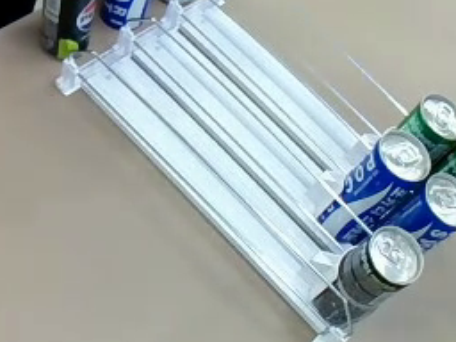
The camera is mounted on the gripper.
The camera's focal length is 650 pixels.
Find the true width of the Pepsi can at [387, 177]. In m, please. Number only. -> 0.053
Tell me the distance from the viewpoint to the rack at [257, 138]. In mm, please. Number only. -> 671
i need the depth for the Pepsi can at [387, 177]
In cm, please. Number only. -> 53.3
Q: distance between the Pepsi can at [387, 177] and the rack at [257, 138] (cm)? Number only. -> 17.6
